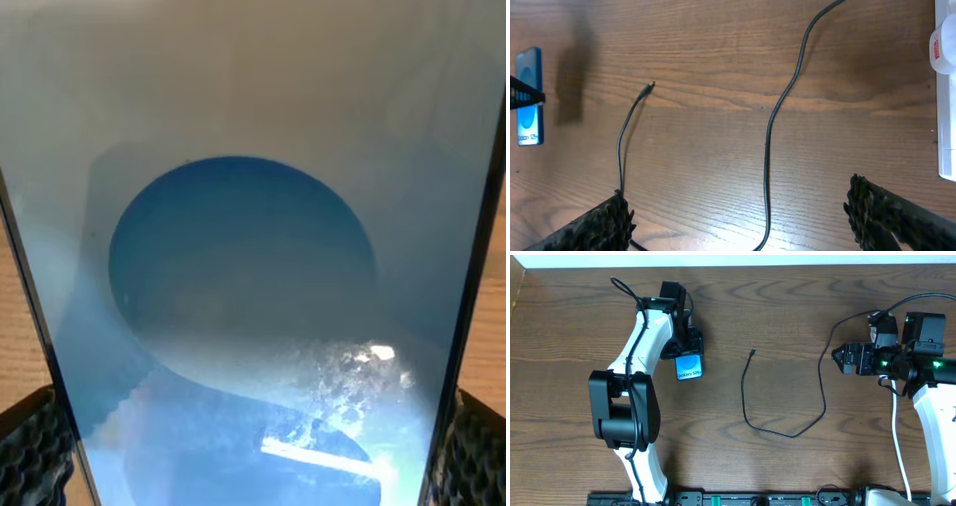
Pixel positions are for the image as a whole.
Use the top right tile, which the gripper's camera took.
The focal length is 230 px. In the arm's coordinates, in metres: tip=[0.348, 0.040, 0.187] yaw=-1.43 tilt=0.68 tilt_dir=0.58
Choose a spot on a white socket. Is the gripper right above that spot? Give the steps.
White socket: pixel (947, 139)
Where the gripper would land: (784, 180)
Error right in the picture ≈ 0.156 m
Error up in the picture ≈ 0.041 m
Picture right, in the arm's axes = (cos(yaw), sin(yaw)) = (cos(-1.43), sin(-1.43)) = (0.140, -0.990)
Picture up, in the arm's axes = (-sin(yaw), cos(yaw)) = (0.990, 0.140)
Move = error right * picture right + error up * picture up = 0.156 * (0.140, -0.990) + 0.041 * (0.990, 0.140) = (0.062, -0.149) m
Goal = tip + move = (0.348, 0.040) + (0.062, -0.149) = (0.410, -0.109) m
Distance to move = sqrt(0.062^2 + (-0.149)^2) = 0.161 m
Lined up (within 0.02 m)? 0.161 >= 0.02, so no
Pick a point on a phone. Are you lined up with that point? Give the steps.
Phone: pixel (528, 124)
Where the gripper would land: (784, 180)
Error right in the picture ≈ -0.374 m
Error up in the picture ≈ 0.076 m
Picture right, in the arm's axes = (cos(yaw), sin(yaw)) = (cos(-1.43), sin(-1.43)) = (0.140, -0.990)
Picture up, in the arm's axes = (-sin(yaw), cos(yaw)) = (0.990, 0.140)
Move = error right * picture right + error up * picture up = -0.374 * (0.140, -0.990) + 0.076 * (0.990, 0.140) = (0.023, 0.381) m
Goal = tip + move = (0.348, 0.040) + (0.023, 0.381) = (0.371, 0.421) m
Distance to move = sqrt(0.023^2 + 0.381^2) = 0.382 m
Lined up (within 0.02 m)? 0.382 >= 0.02, so no
